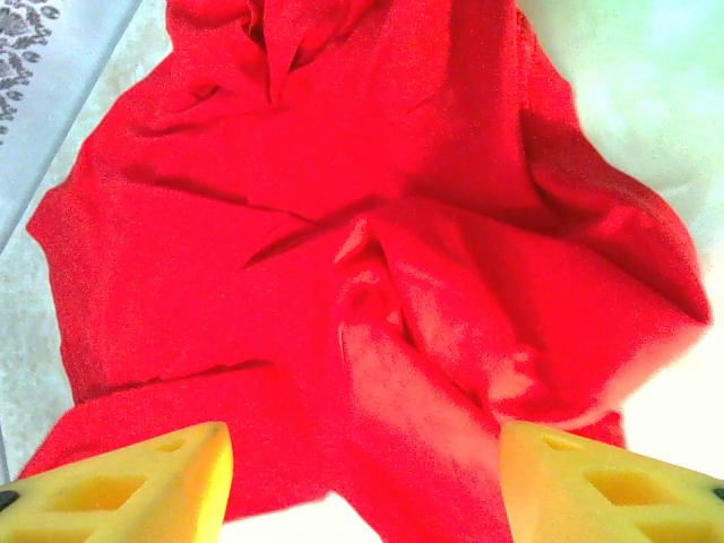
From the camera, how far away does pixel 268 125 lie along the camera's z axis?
0.975ft

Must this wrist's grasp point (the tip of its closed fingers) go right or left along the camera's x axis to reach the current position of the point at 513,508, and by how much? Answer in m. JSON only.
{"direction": "right", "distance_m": 0.029}

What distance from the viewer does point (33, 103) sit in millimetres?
512

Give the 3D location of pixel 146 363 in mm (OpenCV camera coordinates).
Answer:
(-195, 79, 399)

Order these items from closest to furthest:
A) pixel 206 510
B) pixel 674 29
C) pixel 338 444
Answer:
pixel 206 510, pixel 674 29, pixel 338 444

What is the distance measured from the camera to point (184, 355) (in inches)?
14.17

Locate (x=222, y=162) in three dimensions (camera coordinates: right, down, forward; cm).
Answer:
(-10.3, -8.4, 32.7)

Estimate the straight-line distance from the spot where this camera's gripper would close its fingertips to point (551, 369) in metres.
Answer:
0.098

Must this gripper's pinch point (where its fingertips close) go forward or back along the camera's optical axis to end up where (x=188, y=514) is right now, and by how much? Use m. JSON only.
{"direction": "back", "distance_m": 0.021}

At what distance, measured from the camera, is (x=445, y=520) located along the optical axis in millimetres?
204

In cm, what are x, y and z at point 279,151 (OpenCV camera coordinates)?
(-5.4, -8.2, 29.1)

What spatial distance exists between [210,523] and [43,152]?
0.659 metres

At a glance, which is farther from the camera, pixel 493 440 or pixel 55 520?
pixel 493 440

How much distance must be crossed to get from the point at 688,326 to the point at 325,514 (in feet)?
0.777

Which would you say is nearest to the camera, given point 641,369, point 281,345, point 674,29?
point 641,369

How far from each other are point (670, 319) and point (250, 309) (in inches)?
9.30

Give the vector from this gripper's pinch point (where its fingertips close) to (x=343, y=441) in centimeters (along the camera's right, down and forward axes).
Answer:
(-1.1, 5.3, 14.4)

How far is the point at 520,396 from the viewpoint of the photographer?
16.6cm

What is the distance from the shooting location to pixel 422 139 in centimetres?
23.0

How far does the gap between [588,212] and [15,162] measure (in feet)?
2.252

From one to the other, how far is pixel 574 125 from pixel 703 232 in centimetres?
6.8

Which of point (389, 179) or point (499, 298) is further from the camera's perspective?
point (389, 179)

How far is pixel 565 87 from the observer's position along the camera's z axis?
197mm

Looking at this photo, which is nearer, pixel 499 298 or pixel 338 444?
pixel 499 298

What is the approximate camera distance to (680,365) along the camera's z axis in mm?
175

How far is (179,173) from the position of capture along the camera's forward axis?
1.190 feet

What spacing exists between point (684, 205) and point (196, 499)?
19.5 centimetres
